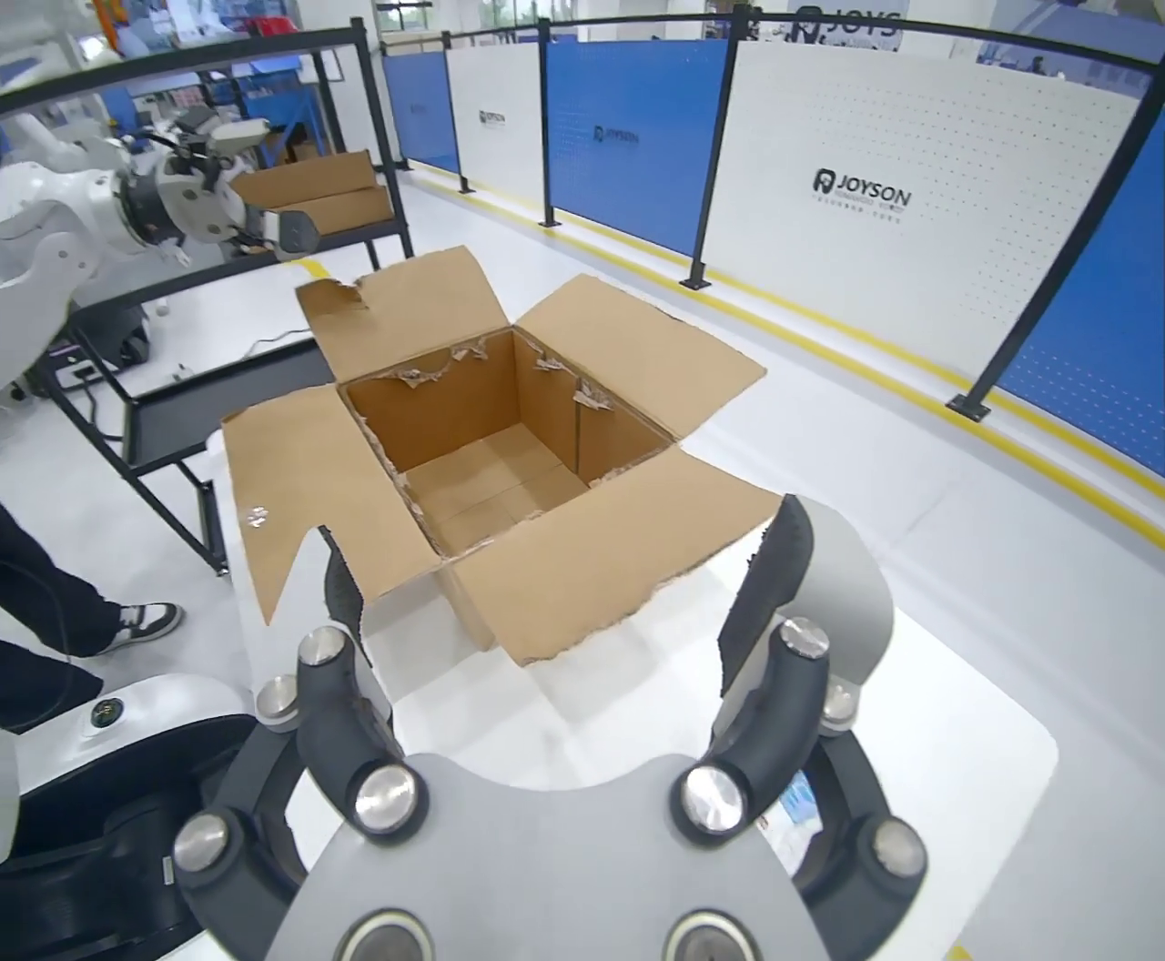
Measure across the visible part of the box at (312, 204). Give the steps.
Actual size ≈ 13.2 cm
Edges: (303, 160), (319, 232)
Size in the image = √((319 − 303)² + (232 − 160)²) = 74 px
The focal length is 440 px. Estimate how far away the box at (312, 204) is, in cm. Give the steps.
Distance = focal length × actual size / size in the image = 440 × 13.2 / 74 = 78.5 cm
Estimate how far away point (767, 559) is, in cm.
9.6
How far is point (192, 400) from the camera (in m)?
1.056
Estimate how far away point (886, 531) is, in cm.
131.1
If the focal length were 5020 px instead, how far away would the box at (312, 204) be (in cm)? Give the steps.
Distance = focal length × actual size / size in the image = 5020 × 13.2 / 74 = 895.5 cm
